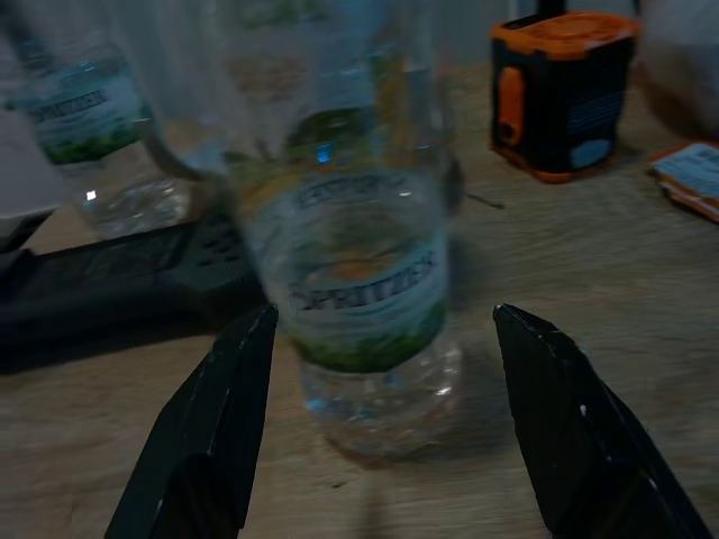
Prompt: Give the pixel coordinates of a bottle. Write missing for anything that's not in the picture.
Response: (360, 292)

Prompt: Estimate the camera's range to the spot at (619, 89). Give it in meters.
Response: ~0.271 m.

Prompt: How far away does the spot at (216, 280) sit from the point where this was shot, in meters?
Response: ~0.227 m.

